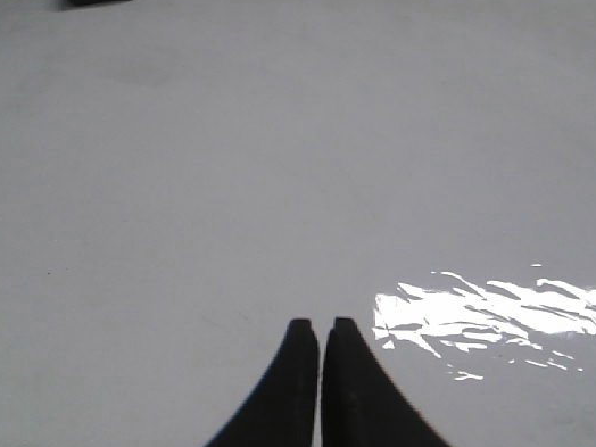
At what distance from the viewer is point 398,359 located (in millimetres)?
274

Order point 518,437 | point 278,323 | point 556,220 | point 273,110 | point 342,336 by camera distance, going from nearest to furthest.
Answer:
point 342,336 < point 518,437 < point 278,323 < point 556,220 < point 273,110

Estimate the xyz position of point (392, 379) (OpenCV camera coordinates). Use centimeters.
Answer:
(4.5, 7.4, 26.9)

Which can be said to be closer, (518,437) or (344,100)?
(518,437)

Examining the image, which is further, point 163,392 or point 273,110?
point 273,110

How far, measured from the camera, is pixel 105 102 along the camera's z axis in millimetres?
373

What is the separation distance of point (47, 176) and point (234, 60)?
14.6cm

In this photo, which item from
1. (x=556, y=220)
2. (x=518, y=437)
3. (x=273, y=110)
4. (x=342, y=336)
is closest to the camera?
(x=342, y=336)

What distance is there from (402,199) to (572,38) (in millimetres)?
202

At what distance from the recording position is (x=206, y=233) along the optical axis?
315mm

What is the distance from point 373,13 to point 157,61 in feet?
0.542

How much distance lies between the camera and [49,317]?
29.0 centimetres

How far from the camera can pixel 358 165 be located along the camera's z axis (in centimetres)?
34.0

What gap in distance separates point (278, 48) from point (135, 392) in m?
0.250

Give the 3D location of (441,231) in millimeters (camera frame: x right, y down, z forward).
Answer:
(81, 4, 314)

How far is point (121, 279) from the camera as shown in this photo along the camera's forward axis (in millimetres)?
301

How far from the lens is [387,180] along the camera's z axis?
333 mm

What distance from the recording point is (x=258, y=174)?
1.106ft

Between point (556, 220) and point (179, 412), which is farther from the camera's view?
point (556, 220)

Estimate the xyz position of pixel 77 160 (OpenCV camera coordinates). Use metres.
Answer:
(-0.133, -0.038, 0.346)

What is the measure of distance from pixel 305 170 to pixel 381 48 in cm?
12.5

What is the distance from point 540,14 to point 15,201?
15.25 inches

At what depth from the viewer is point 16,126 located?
0.363 m
